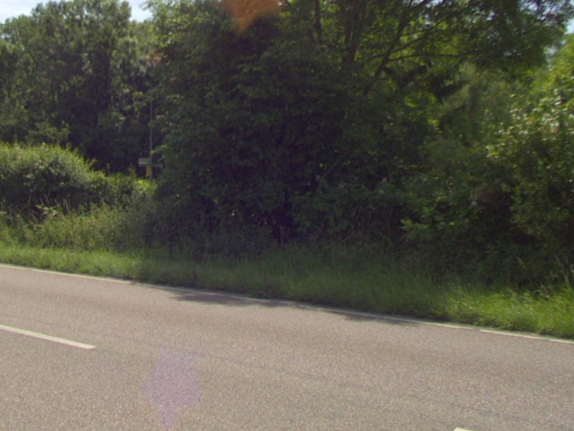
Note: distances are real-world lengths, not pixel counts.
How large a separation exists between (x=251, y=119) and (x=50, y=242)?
504cm

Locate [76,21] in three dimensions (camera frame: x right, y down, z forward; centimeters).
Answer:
(-1997, -1810, 6486)

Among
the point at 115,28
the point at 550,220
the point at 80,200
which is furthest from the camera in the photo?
the point at 115,28

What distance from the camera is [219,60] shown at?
1306 cm

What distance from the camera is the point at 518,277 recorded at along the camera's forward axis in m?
10.1

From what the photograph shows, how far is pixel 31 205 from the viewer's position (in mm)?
16296

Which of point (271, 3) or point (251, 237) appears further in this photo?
point (271, 3)

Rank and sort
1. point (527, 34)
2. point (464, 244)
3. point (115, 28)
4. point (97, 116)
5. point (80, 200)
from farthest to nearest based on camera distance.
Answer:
point (115, 28) > point (97, 116) > point (80, 200) > point (527, 34) > point (464, 244)

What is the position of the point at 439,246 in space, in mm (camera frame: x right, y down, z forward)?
(2106, 408, 10968)

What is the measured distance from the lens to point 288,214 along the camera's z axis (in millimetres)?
13678

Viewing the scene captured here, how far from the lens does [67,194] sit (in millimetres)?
15740

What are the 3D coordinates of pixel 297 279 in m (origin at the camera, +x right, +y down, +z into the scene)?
(0.10, 0.84, 9.95)

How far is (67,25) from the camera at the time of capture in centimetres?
6575

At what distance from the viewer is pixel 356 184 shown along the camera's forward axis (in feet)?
40.2

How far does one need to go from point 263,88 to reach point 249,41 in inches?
52.7

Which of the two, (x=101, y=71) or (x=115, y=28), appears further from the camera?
(x=115, y=28)

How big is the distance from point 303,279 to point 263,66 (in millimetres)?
3729

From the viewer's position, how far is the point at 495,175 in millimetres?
11020

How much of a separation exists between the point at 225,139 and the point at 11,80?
66.4m

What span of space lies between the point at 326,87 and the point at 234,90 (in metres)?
1.78

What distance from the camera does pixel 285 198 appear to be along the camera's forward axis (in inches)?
514

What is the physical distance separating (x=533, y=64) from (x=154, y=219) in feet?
24.3

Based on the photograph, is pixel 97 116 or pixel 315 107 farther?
pixel 97 116
